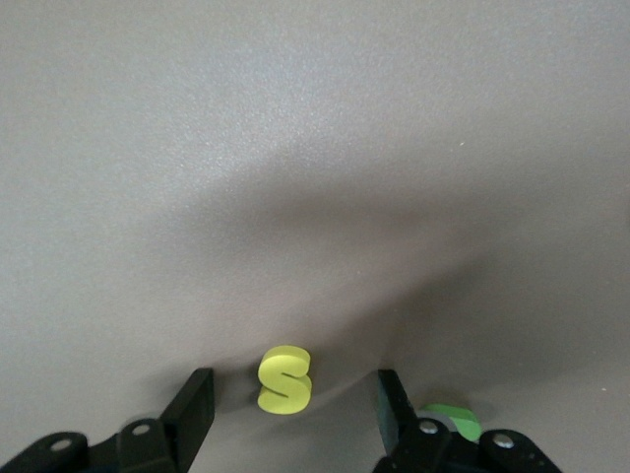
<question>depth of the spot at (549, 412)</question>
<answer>About 15 centimetres.</answer>
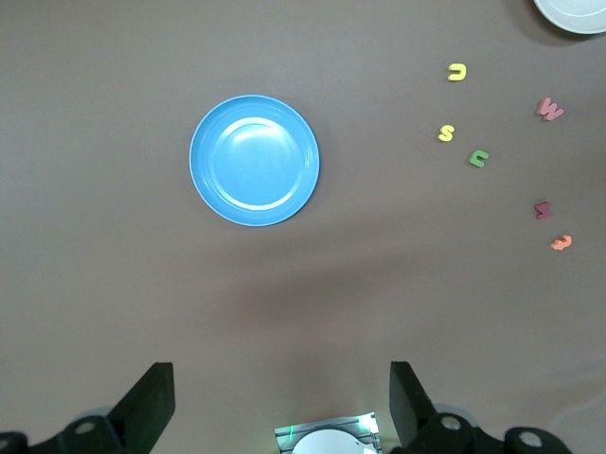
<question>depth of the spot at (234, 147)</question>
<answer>About 57 centimetres.</answer>
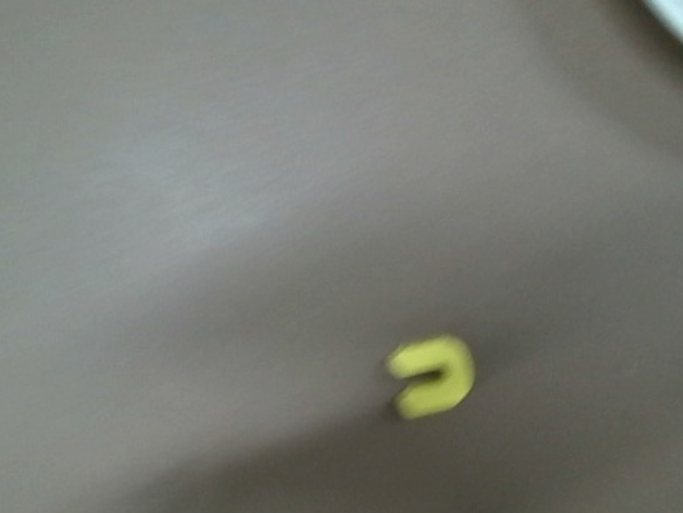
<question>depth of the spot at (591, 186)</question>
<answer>About 23 centimetres.</answer>
